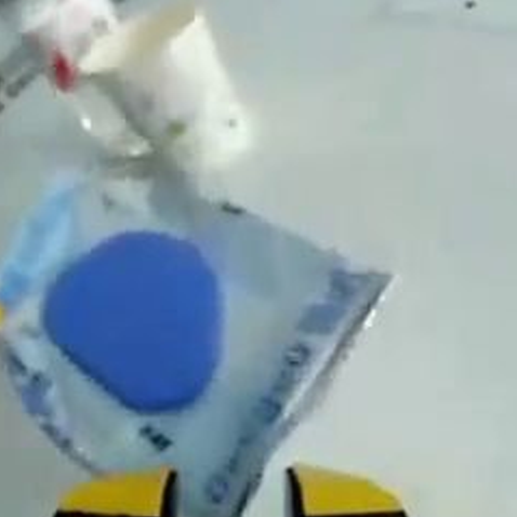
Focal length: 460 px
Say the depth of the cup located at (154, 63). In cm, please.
Looks like 19.0 cm.
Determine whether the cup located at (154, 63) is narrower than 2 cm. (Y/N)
N
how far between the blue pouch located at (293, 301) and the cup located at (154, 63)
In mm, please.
My estimate is 120 mm.
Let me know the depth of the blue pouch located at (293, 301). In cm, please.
I'd say 16.2 cm.
